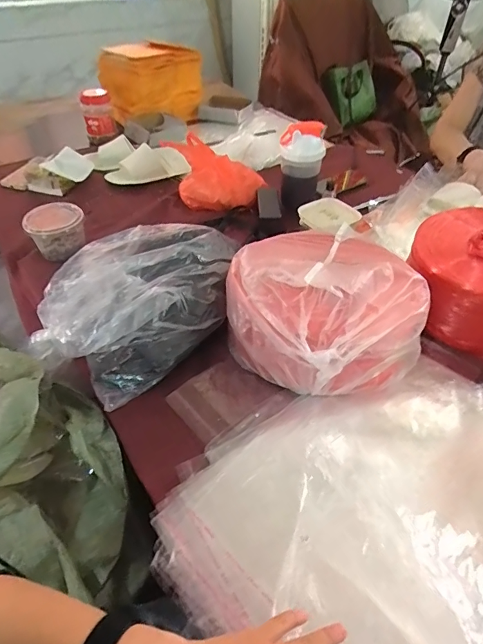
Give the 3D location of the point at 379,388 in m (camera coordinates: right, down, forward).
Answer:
(0.197, 0.095, 0.587)

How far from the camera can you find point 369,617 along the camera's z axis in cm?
39.8

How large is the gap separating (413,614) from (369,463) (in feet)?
0.508

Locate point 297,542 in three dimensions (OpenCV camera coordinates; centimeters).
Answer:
(6.1, 24.0, 44.8)

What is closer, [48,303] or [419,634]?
[419,634]

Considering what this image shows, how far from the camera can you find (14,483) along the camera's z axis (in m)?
0.613

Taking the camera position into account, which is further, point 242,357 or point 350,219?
point 350,219

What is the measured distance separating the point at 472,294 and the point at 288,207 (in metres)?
0.467

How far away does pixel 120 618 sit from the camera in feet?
1.005

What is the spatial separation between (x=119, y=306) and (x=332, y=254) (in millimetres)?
326

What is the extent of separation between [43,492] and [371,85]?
1920mm

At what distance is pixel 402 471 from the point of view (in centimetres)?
50.0

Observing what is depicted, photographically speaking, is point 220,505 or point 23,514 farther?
point 23,514

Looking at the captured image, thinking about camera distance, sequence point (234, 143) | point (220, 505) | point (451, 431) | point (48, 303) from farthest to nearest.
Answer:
point (234, 143) → point (48, 303) → point (451, 431) → point (220, 505)

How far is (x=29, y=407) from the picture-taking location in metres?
0.515

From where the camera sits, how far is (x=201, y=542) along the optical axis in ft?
1.501

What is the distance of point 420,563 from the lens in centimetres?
41.4

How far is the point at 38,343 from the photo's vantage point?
634mm

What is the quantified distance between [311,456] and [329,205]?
534 millimetres

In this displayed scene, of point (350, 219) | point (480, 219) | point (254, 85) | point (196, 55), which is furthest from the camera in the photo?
point (254, 85)

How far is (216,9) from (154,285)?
1.890 m

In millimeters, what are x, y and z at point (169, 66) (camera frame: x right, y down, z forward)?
(-209, -742, 1193)

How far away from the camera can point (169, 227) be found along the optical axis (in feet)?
2.392
